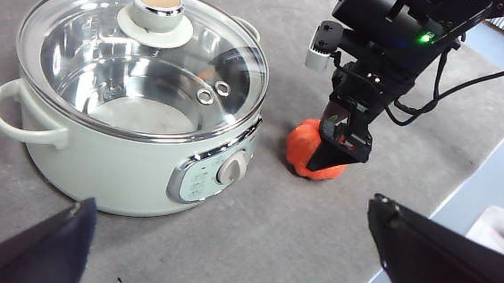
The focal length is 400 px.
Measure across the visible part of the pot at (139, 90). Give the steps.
Actual size ≈ 23.3 cm
Edges: (17, 46), (253, 149)
Apparent size = sqrt((253 - 17)^2 + (149 - 46)^2) = 257 px
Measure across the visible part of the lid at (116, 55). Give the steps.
Actual size ≈ 23.4 cm
Edges: (19, 31), (265, 92)
Apparent size = sqrt((265 - 19)^2 + (92 - 31)^2) = 253 px
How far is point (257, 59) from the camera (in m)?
0.453
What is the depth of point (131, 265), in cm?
39.5
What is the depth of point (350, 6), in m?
0.375
